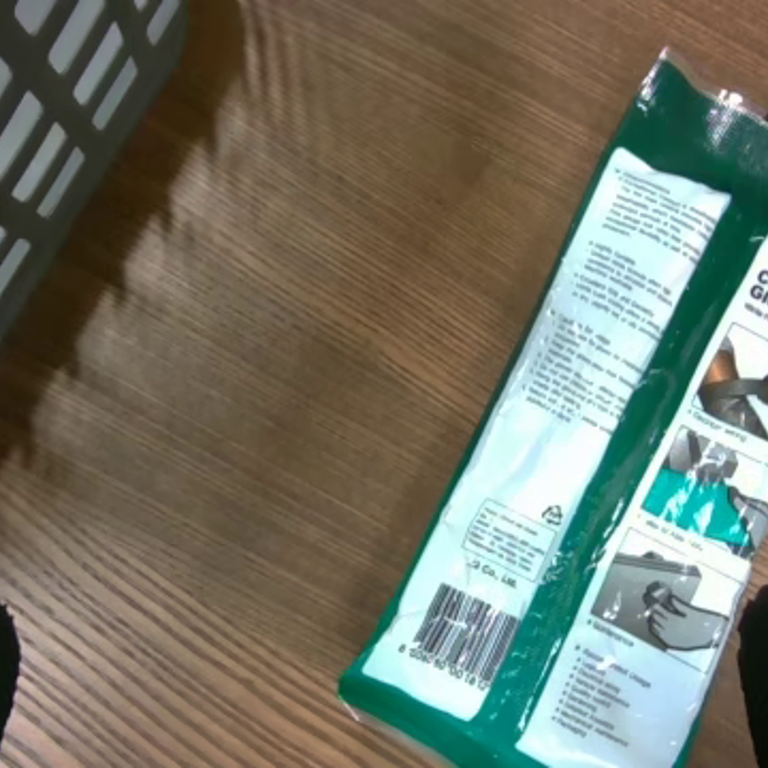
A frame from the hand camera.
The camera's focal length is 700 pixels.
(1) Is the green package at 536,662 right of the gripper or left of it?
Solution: right
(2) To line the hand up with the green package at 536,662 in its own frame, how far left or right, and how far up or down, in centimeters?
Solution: It's 6.1 cm right and 14.4 cm down in the gripper's frame.
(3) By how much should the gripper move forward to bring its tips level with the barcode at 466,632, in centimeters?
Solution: 12.8 cm from the fingertips.
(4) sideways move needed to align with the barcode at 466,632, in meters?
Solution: 0.033 m right.
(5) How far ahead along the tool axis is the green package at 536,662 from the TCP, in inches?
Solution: Estimated 4.9 in.
